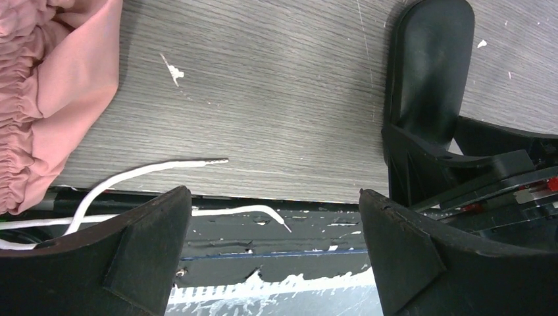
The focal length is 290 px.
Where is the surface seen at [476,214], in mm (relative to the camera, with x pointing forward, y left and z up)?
(179, -125, -34)

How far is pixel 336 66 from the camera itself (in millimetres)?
231

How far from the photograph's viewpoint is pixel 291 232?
0.31m

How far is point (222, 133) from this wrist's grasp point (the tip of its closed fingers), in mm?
97

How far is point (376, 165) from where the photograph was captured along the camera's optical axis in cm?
30.1

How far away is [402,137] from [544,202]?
0.320 feet

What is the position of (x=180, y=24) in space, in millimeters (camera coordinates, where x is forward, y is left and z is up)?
(181, 63, 87)

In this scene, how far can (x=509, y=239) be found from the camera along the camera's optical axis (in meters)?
0.17

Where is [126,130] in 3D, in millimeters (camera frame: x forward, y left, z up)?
(202, 109, 21)

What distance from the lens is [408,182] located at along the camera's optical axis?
21.3cm

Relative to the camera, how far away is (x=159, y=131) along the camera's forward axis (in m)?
0.21

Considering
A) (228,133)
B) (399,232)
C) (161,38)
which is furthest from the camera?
(228,133)

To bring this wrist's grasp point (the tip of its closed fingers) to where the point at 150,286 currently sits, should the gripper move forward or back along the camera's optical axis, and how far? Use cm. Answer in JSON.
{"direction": "back", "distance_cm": 4.7}

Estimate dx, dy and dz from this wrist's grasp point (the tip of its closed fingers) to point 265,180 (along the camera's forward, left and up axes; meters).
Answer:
(0.113, 0.010, -0.001)

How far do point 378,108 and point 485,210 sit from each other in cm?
12.6

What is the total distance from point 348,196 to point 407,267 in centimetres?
21.9

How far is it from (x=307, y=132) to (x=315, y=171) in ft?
0.14

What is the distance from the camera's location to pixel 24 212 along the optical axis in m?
0.20

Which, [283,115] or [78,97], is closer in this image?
[78,97]

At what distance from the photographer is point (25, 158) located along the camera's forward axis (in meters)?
0.17

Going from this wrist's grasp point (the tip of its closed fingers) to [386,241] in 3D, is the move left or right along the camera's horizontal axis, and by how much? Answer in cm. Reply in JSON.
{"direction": "right", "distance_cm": 4.5}

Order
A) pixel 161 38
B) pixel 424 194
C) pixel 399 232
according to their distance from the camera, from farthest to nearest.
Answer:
pixel 424 194 > pixel 161 38 > pixel 399 232

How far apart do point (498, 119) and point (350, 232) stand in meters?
0.22

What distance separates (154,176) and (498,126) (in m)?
0.28

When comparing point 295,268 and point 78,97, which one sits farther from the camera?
point 295,268

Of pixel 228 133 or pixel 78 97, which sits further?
pixel 228 133

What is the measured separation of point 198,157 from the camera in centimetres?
23.0
